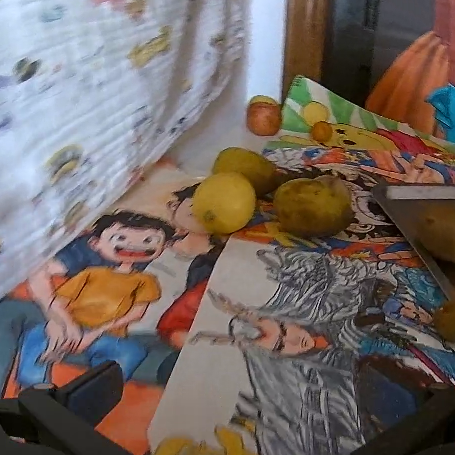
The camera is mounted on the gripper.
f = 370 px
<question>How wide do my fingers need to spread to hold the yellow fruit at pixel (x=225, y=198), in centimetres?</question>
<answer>About 5.6 cm</answer>
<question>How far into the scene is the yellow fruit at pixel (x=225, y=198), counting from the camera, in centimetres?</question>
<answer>About 31.4 cm</answer>
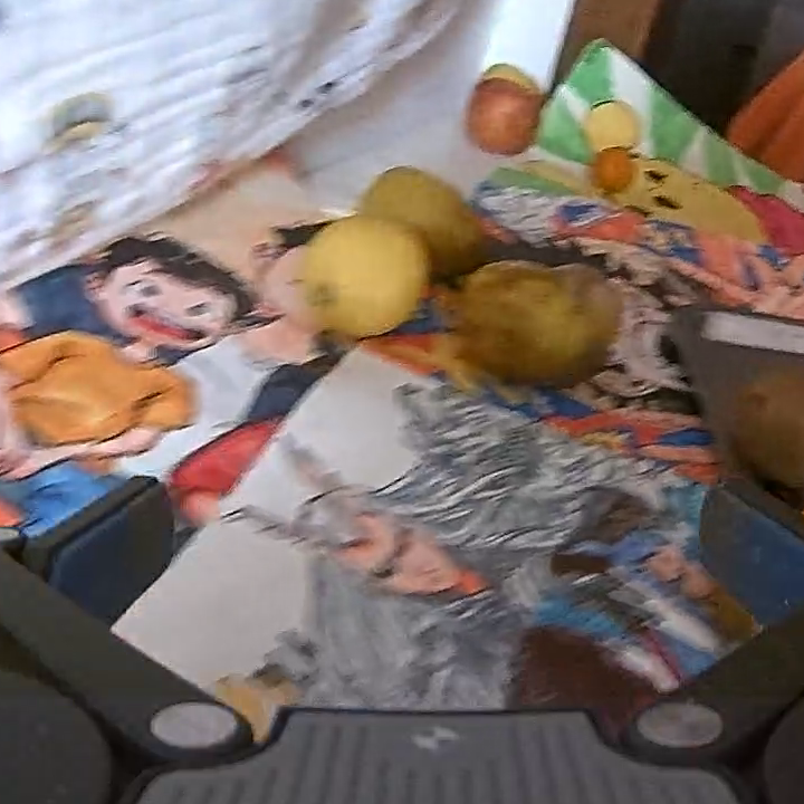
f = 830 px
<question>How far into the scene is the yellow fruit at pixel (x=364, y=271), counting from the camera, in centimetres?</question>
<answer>About 36.0 cm</answer>
